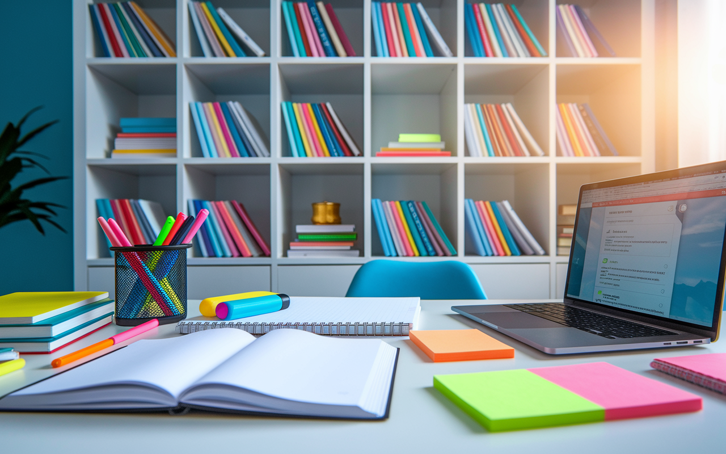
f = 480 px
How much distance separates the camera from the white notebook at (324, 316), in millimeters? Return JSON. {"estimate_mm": 591}
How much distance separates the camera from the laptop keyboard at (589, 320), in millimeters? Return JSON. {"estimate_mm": 594}
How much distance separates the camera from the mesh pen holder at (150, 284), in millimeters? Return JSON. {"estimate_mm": 600}
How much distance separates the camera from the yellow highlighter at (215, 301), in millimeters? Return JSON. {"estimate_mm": 611}
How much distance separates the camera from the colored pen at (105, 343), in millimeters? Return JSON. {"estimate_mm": 483}
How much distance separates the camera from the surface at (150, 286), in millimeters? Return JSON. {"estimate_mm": 603}
